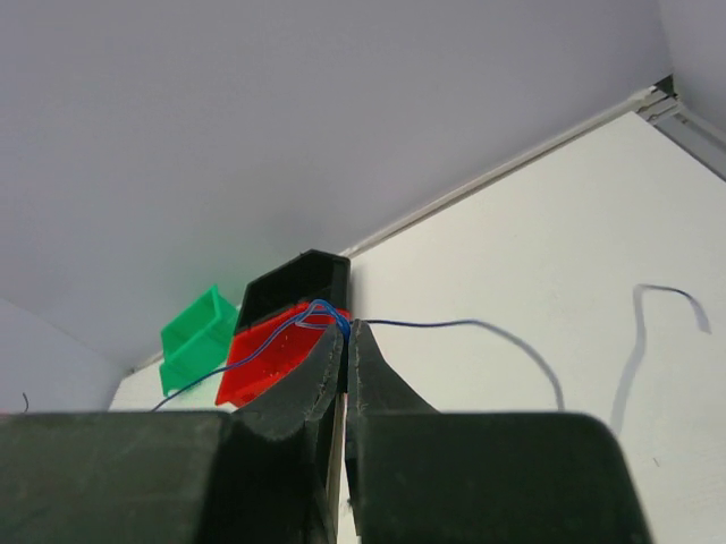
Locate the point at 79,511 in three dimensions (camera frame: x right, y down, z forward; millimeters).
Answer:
(-19, 16, 30)

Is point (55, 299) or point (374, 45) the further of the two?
point (55, 299)

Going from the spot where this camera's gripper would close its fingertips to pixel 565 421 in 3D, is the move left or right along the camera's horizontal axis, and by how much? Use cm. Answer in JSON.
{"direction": "right", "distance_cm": 2.0}

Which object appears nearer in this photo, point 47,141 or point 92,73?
point 92,73

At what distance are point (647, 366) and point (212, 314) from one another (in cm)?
71.6

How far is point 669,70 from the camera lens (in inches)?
24.88

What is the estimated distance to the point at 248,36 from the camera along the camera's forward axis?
0.587m

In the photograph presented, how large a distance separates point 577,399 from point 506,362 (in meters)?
0.085

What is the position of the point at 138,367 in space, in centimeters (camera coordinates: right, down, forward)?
(-52.2, 21.4, 102.7)

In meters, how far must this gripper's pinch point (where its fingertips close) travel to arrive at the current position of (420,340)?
0.433

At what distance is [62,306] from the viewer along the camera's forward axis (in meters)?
0.902

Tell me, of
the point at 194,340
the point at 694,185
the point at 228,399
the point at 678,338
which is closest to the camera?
the point at 678,338

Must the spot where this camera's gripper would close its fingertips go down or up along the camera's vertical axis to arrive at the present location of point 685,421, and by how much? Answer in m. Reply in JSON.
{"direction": "down", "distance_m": 0.097}

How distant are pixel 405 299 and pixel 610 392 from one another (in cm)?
29.8

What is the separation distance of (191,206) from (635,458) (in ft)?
2.307

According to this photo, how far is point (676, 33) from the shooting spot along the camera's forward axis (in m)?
0.566

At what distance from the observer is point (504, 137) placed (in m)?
0.696

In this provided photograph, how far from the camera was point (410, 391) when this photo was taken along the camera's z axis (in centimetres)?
8.9

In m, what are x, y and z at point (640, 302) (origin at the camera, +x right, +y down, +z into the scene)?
(0.271, 0.027, 0.438)

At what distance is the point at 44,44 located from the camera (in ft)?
1.918

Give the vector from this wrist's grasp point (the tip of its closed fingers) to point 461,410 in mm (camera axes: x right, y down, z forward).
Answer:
(106, 124, 321)

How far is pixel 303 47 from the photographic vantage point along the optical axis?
1.961 ft

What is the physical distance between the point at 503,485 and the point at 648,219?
56.0cm

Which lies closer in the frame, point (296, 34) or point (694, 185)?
point (694, 185)

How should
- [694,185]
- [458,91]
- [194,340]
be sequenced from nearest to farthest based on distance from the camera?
[694,185] → [458,91] → [194,340]

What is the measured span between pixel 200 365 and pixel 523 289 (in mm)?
559

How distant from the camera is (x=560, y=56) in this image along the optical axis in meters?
0.618
